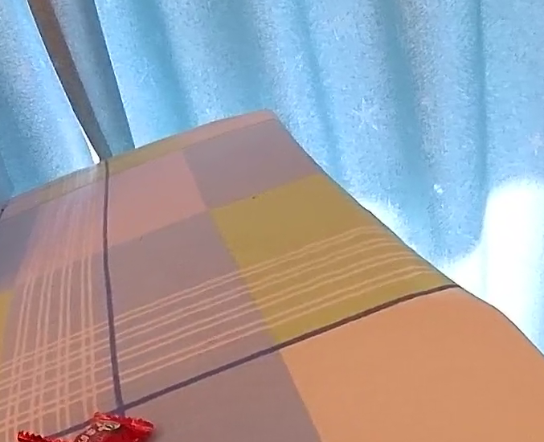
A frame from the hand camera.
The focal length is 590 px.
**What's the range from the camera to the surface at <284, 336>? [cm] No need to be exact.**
28 centimetres

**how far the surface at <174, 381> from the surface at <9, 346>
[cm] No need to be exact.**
13 centimetres

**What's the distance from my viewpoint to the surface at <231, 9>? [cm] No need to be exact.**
63 centimetres

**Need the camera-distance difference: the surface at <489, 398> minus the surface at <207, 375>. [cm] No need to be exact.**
-5 centimetres

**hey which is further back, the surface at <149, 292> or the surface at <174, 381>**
The surface at <149, 292>

